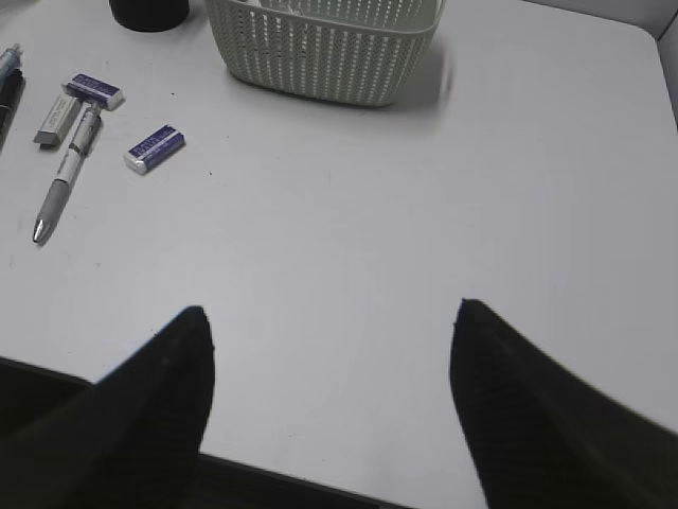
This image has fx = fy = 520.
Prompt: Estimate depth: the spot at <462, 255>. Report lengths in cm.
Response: approximately 41.3 centimeters

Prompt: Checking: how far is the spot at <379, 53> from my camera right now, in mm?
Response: approximately 438 millimeters

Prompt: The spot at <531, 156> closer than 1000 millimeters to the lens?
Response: yep

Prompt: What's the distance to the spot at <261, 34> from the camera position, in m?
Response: approximately 0.439 meters

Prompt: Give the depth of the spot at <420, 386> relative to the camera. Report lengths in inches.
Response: approximately 13.7 inches

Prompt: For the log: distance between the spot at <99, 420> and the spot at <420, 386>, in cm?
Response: approximately 29.7 centimeters

